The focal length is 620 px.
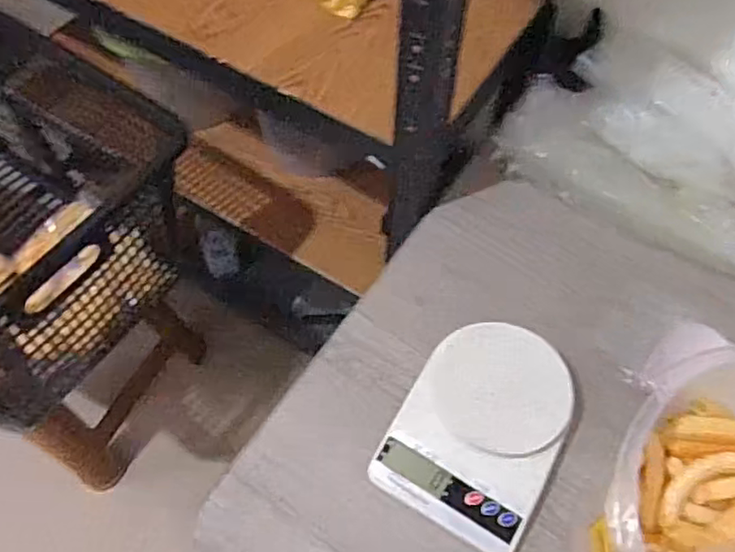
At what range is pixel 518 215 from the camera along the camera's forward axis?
67.5 centimetres

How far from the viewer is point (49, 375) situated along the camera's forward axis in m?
0.766

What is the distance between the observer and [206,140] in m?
1.015

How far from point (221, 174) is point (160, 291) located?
0.769 feet

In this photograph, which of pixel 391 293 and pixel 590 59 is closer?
pixel 391 293

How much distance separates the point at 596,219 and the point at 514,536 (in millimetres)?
338

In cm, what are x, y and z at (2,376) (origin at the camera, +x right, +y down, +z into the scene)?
(-39.9, 10.9, 67.1)

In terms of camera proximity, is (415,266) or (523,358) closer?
(523,358)

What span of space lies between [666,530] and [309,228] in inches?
28.27

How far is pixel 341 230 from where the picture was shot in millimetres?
1013

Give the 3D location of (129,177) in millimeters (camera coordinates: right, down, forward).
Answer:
(-452, -187, 1164)

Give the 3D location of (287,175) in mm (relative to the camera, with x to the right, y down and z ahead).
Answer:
(-134, -167, 1022)

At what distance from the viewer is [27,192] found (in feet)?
3.600

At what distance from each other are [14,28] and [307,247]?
631mm

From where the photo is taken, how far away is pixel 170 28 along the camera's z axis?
69.0cm

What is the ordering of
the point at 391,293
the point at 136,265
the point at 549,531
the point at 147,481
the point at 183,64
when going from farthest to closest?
the point at 147,481
the point at 183,64
the point at 136,265
the point at 391,293
the point at 549,531

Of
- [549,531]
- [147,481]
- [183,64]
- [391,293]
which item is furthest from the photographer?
[147,481]

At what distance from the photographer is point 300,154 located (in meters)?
1.017

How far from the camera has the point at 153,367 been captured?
1281 millimetres

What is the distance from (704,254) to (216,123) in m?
0.735

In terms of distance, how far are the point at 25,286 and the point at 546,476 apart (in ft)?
1.721

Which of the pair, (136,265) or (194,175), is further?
(194,175)

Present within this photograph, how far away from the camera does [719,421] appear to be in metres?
0.427
